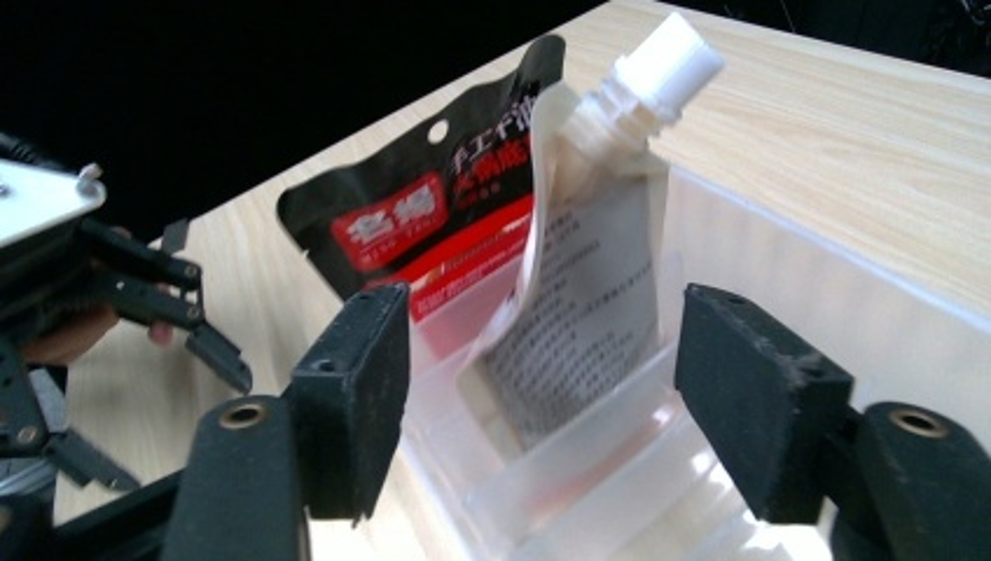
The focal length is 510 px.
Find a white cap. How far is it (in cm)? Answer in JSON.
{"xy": [671, 64], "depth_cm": 11.4}
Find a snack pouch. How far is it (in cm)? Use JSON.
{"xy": [410, 216], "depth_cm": 19.0}
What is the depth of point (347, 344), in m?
0.074
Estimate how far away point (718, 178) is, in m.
0.325
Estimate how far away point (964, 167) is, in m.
0.284
